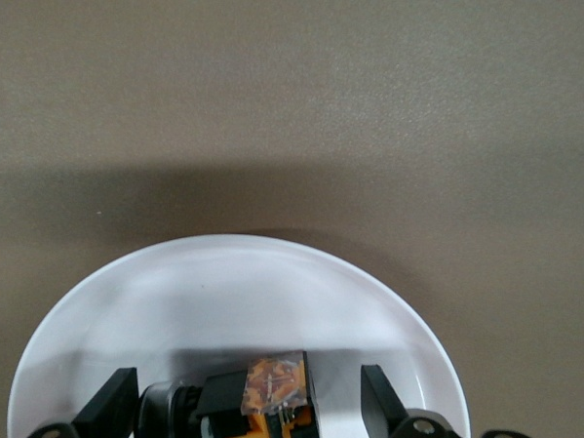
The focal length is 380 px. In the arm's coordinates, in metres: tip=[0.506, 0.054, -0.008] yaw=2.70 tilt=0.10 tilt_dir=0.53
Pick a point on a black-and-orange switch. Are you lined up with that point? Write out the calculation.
Black-and-orange switch: pixel (257, 420)
Spot straight below the gripper: (249, 372)
Offset right in the picture ≈ 0.006 m
Offset up in the picture ≈ 0.002 m
Picture right, in the arm's axes = (cos(yaw), sin(yaw)) = (cos(2.70), sin(2.70)) = (-0.904, 0.427)
Picture up, in the arm's axes = (-sin(yaw), cos(yaw)) = (-0.427, -0.904)
Move = offset right · picture right + offset up · picture up = 0.006 · (-0.904, 0.427) + 0.002 · (-0.427, -0.904) = (-0.006, 0.001) m
Target = tip + move = (0.506, 0.054) + (-0.006, 0.001) = (0.500, 0.055) m
Length of the move = √((-0.006)² + 0.001²) = 0.006 m
Lined up (within 0.02 m)? 0.006 < 0.02, so yes
